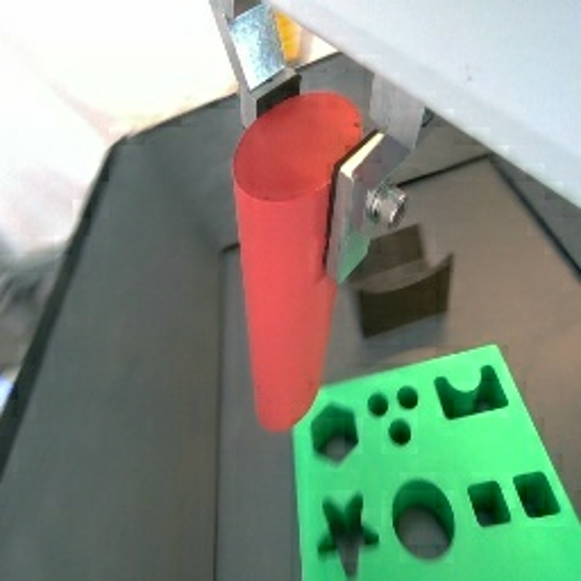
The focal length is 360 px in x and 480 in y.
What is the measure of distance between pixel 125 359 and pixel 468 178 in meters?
0.58

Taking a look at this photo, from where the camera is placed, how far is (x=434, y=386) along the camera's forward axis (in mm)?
372

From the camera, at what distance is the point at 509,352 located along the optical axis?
42.4cm

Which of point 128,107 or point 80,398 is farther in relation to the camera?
point 128,107

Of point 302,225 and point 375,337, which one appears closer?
point 302,225

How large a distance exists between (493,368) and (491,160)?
0.37m

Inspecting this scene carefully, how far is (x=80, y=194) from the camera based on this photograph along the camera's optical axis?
861mm

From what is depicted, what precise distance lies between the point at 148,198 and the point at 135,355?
0.24m

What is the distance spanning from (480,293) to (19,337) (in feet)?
2.79

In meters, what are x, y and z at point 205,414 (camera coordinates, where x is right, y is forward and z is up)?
(-0.102, 0.461, -0.118)

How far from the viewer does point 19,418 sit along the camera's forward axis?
33.6 centimetres

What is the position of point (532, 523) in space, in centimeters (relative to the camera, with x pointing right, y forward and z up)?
(20.4, 29.0, -14.2)

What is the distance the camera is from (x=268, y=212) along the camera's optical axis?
0.11 m

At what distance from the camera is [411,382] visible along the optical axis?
382 millimetres

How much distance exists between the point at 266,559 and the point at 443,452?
19.9 cm

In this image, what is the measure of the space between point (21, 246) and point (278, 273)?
99.9 centimetres

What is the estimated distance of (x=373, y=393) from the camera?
0.39 m

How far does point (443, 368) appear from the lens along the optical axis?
1.248ft

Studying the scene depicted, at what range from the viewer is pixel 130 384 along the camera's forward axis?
41.6 cm

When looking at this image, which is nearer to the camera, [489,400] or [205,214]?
[489,400]

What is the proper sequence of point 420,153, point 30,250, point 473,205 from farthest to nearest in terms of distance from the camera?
1. point 30,250
2. point 420,153
3. point 473,205

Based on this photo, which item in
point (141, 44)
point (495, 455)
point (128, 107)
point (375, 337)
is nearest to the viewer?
point (495, 455)

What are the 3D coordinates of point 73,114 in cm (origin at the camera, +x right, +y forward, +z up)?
(-45.9, 76.9, 29.3)
